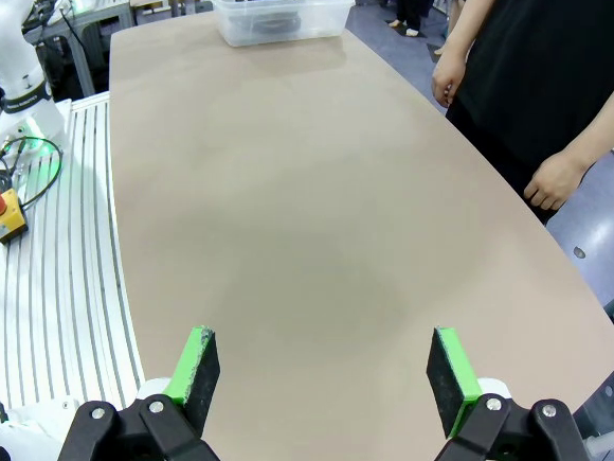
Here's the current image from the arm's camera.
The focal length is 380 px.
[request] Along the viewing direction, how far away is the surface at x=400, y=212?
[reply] 21 in
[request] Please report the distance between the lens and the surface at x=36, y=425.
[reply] 16 in
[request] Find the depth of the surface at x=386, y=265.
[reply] 18 in
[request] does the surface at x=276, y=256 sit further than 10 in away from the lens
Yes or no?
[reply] yes
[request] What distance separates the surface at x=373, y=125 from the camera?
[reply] 25 in
